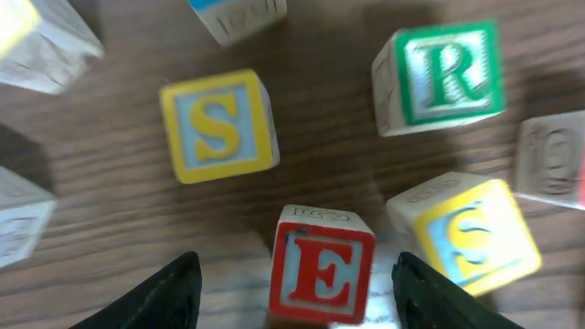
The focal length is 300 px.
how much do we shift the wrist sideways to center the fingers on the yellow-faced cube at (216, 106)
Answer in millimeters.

Left: 23 millimeters

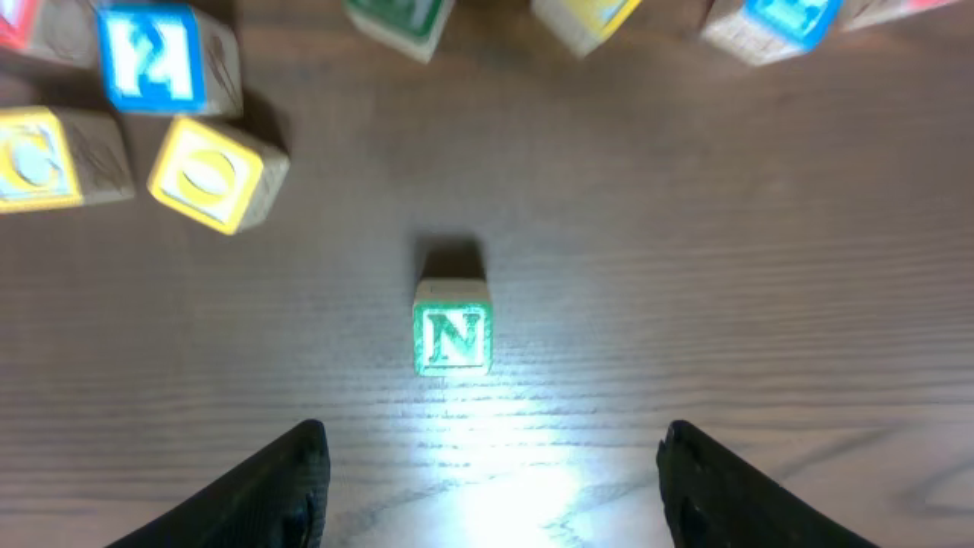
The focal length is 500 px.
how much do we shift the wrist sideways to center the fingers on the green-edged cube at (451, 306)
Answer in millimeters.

Left: 14 millimeters

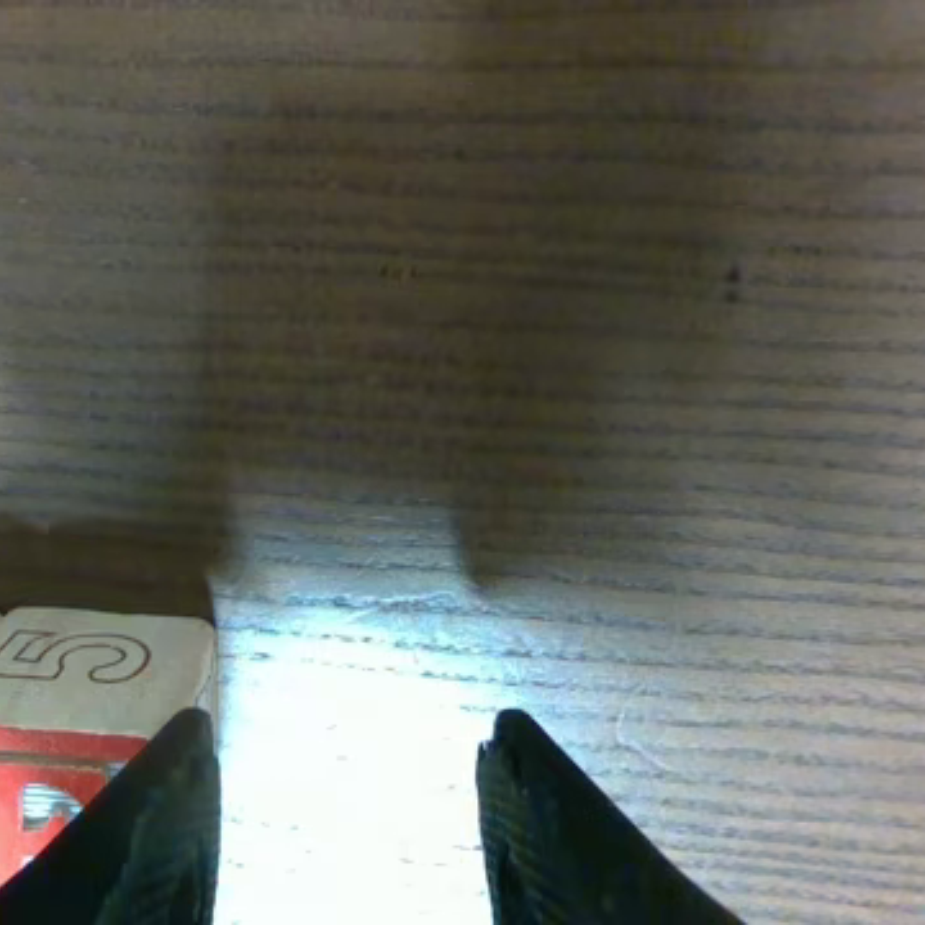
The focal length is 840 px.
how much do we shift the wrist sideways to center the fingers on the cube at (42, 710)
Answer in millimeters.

Left: 33 millimeters

